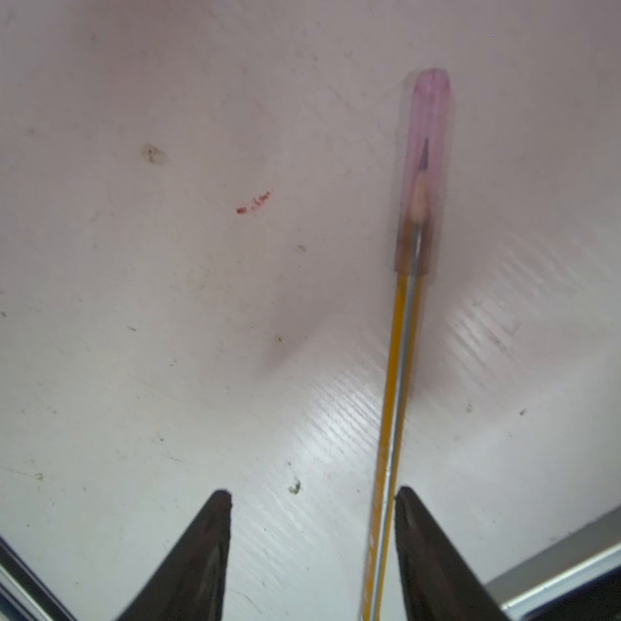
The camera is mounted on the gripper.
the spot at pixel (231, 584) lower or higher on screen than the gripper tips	lower
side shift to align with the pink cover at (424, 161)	right: 3 cm
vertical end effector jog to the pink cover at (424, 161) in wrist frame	up: 8 cm
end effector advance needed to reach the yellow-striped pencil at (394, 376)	4 cm
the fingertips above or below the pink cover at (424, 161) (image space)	below
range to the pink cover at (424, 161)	10 cm
